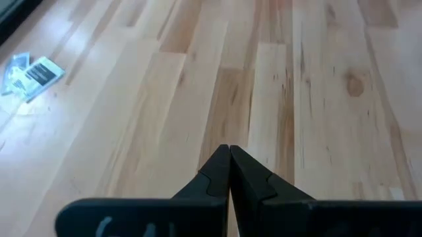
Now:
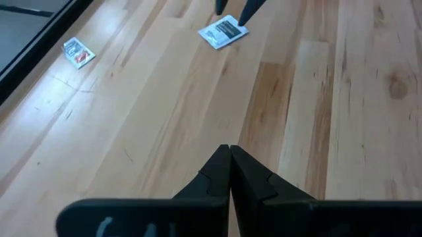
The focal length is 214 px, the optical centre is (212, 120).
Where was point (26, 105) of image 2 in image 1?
out of view
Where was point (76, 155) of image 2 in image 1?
[10, 192]
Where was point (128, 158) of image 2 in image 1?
[76, 188]
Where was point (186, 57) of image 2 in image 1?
[139, 68]
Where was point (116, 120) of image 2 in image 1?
[61, 146]
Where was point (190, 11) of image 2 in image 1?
[142, 19]
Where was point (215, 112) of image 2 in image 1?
[174, 126]
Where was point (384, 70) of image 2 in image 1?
[340, 68]
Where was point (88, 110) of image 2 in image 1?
[26, 136]
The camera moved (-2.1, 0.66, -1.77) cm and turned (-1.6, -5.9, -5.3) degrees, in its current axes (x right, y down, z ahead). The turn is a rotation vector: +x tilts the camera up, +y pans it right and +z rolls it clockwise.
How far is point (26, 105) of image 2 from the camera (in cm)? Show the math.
Match in image 1: out of view, so can't triangulate
Depth by eye ≈ 28.2 cm
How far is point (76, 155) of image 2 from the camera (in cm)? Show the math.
Match in image 1: (10, 192)
Lens distortion: small
Corrected for the turn = (10, 192) rotated by (1.6, 5.9, 5.3) degrees = (45, 163)
Disparity in x = 45 − 76 = -31 px
Pixels from centre = 45 − 212 = -167 px
Depth = (focal length × move right − pixels from centre × move ahead) / disparity = (214 × (-2.1) − (-167) × (-1.77)) / (-31) = (-449.4 − 295.59) / (-31) = -744.99 / (-31) = 24.0 cm
